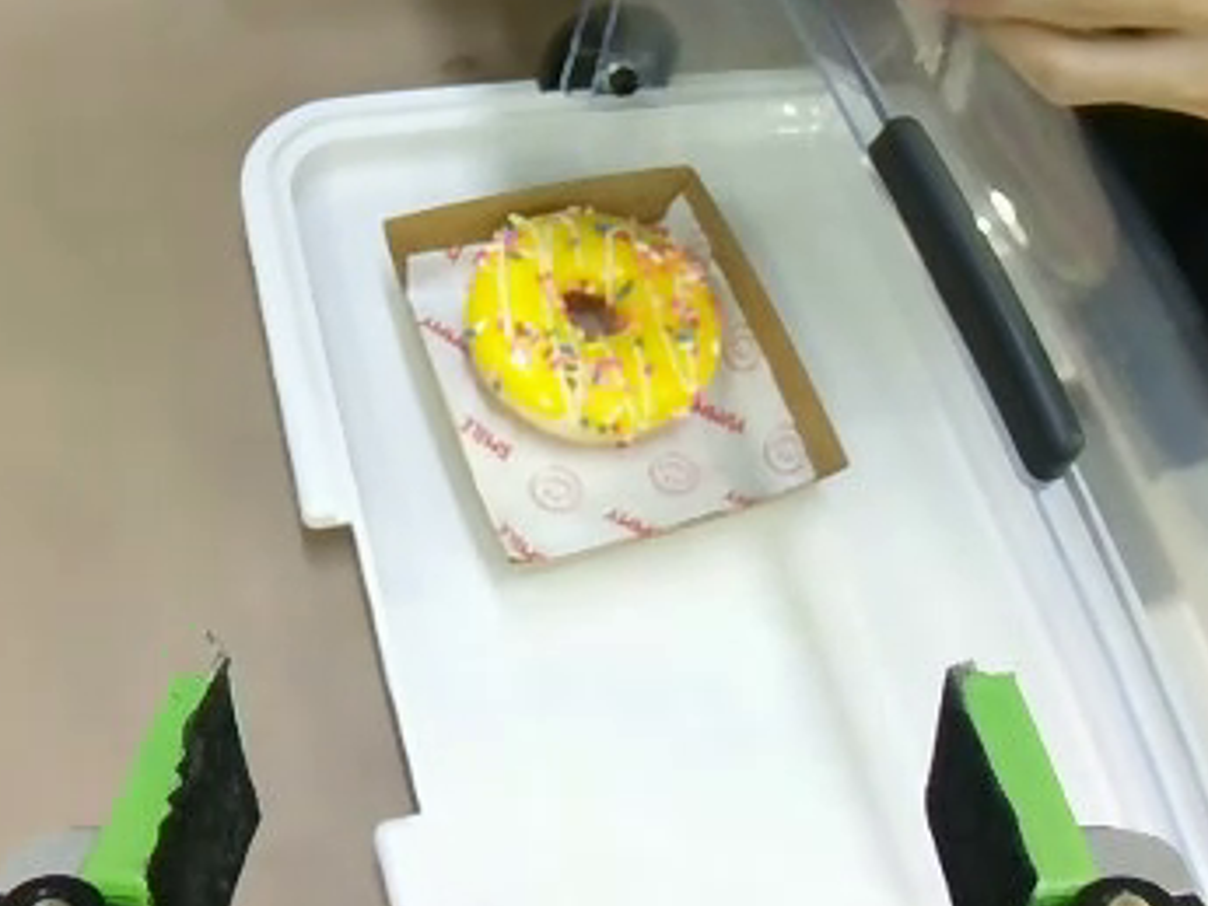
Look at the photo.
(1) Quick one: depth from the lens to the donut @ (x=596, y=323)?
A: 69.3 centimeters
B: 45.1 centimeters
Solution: B
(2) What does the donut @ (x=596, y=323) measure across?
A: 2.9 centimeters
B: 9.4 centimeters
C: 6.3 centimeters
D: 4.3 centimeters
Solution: B
